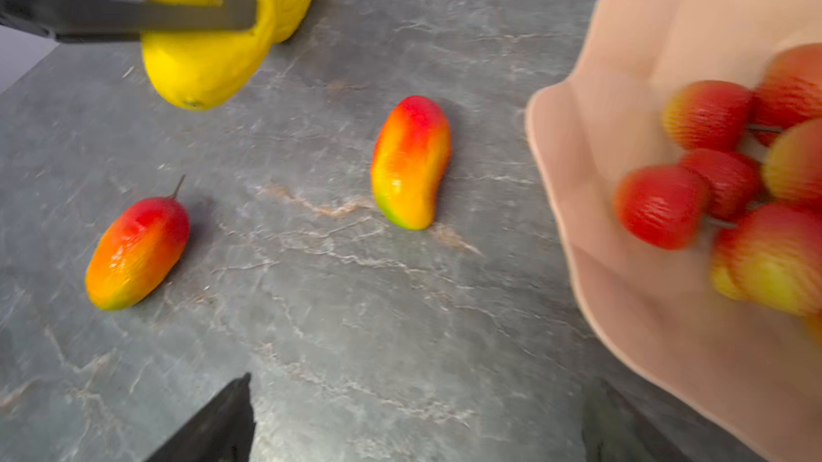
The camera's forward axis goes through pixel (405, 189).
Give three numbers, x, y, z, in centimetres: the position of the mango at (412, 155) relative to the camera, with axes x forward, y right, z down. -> (22.9, -0.2, -1.6)
